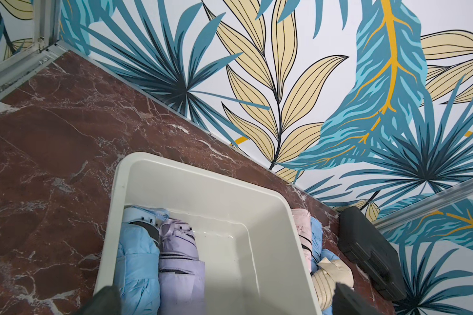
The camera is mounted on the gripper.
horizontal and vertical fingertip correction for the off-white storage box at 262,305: 6.7 centimeters to the right; 28.1 centimeters down
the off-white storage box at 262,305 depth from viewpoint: 38.0 centimeters
